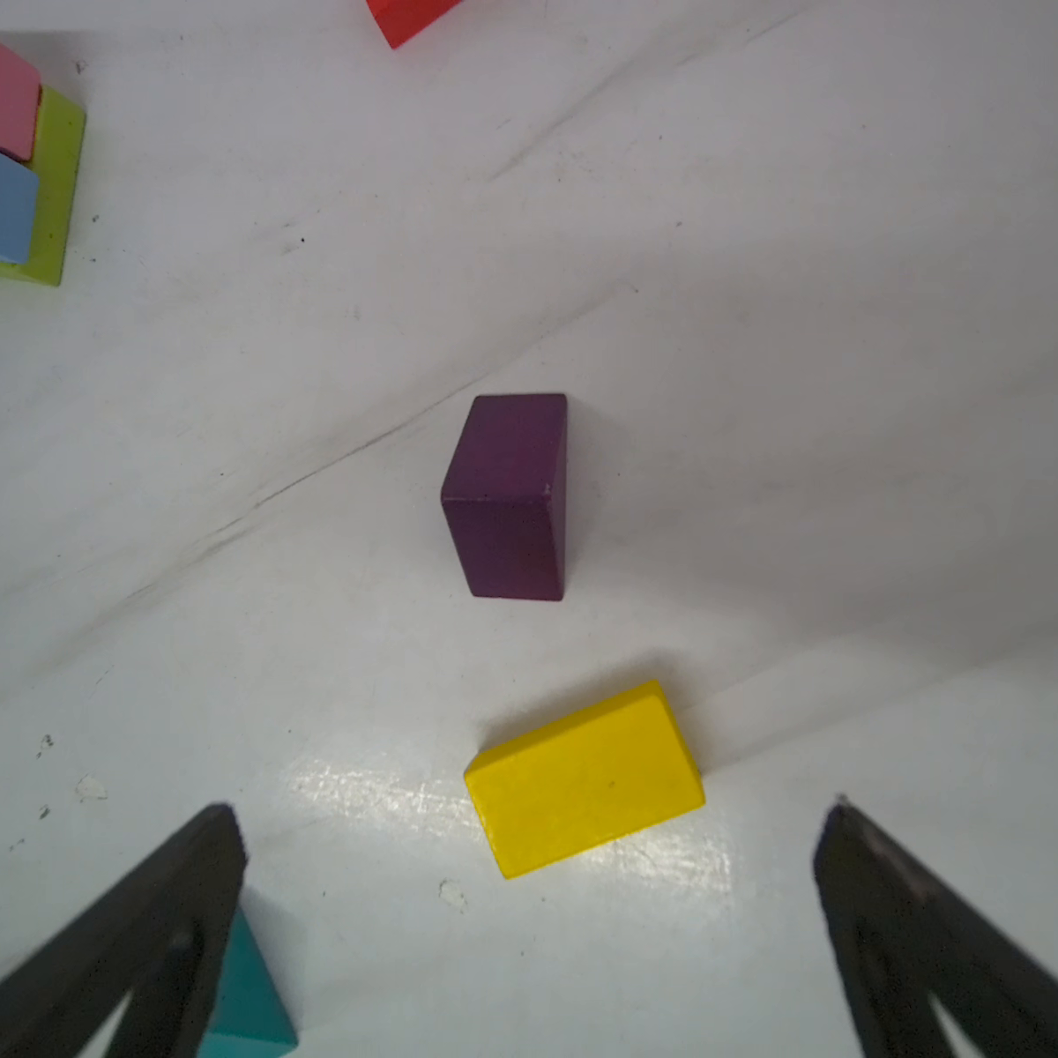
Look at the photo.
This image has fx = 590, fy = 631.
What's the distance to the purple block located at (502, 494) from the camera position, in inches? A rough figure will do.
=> 6 in
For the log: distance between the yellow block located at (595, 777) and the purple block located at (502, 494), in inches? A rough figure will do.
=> 3 in
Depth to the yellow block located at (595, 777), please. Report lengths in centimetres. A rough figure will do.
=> 16 cm
